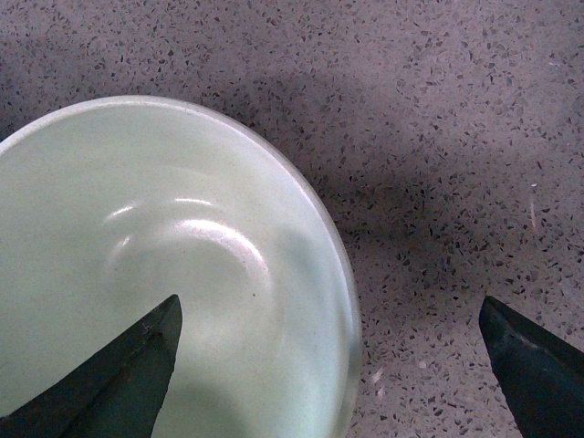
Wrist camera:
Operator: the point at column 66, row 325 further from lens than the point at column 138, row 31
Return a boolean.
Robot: false
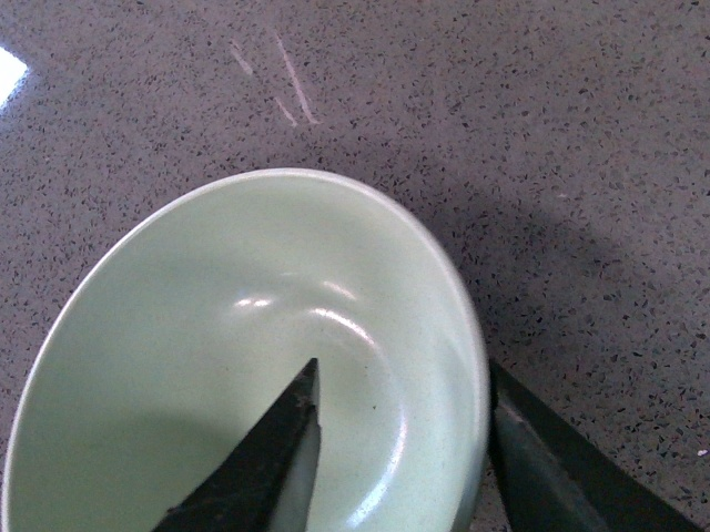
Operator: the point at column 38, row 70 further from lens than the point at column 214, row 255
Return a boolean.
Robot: true
